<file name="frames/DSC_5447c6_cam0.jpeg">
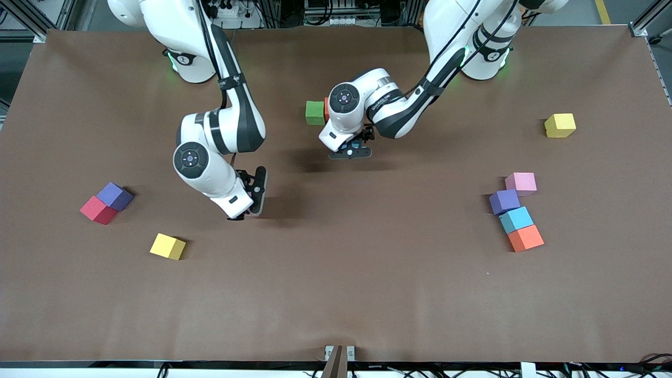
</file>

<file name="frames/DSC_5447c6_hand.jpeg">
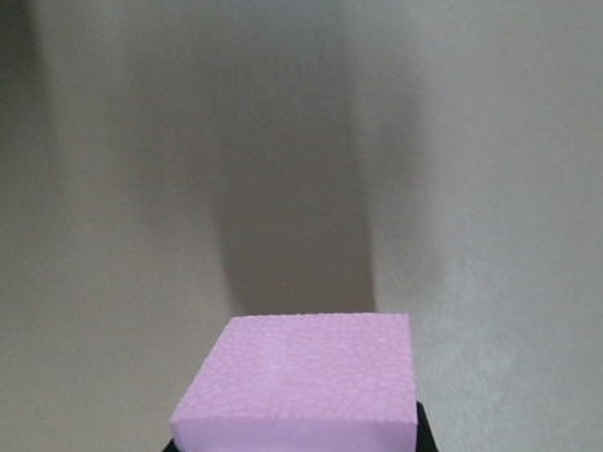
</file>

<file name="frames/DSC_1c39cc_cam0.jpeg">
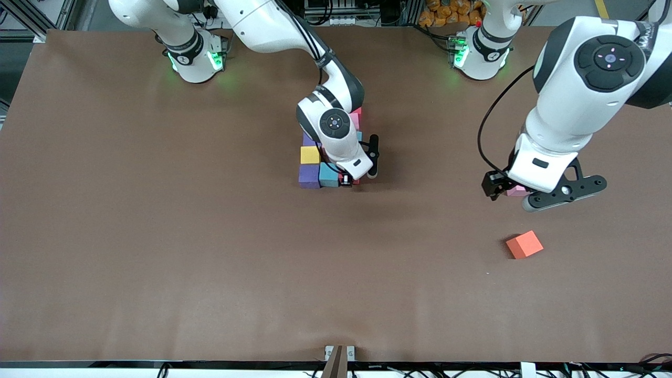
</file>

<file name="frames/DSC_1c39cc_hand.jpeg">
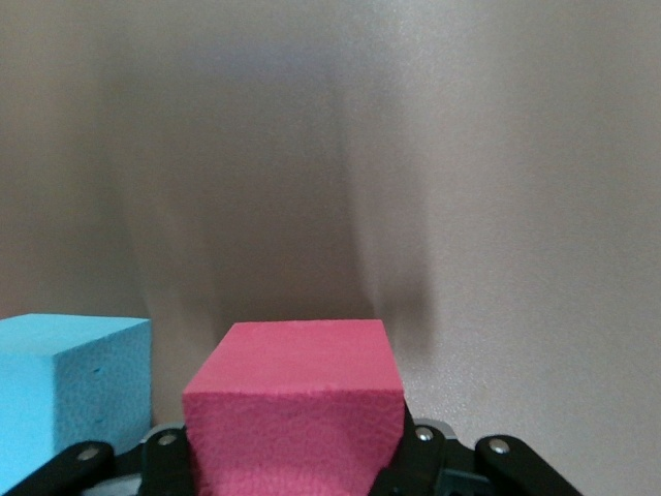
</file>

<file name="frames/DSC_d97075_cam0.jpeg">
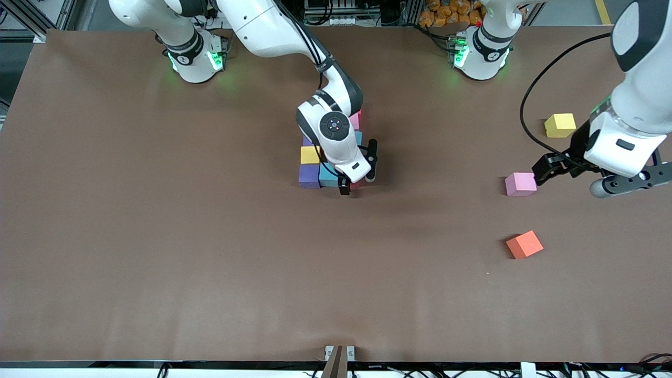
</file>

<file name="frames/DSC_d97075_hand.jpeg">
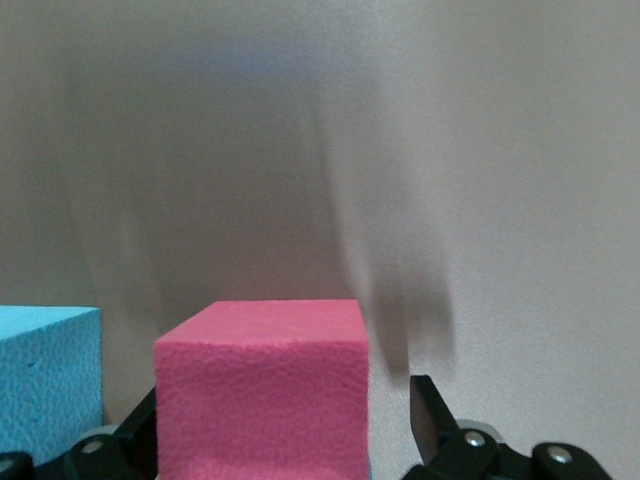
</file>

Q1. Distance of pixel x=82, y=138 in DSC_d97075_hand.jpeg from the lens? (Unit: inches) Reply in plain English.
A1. Maybe 6.5 inches.

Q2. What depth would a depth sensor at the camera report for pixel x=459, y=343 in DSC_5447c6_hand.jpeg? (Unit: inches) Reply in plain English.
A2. Its depth is about 9.6 inches.

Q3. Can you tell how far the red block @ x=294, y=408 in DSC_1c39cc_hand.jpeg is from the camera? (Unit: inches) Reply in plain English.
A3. Roughly 4.1 inches from the viewpoint.

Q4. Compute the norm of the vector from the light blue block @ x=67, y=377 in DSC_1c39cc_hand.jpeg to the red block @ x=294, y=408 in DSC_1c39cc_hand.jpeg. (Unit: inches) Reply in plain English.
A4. About 3.3 inches, straight-line.

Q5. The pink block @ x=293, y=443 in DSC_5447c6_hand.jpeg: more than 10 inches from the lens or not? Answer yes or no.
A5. no

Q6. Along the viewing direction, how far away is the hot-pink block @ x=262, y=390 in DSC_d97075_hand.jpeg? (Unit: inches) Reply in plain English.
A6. 4.0 inches or so.

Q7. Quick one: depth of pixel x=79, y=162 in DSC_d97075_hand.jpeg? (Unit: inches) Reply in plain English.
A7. I'd say 6.5 inches.

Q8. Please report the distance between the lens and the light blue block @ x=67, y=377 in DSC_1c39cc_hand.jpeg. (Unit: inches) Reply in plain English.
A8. 5.2 inches from the camera.

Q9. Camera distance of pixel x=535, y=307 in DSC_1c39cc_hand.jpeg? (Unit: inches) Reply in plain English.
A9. Roughly 6.7 inches from the viewpoint.

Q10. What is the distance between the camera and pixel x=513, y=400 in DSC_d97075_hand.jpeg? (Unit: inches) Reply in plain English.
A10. 6.4 inches or so.

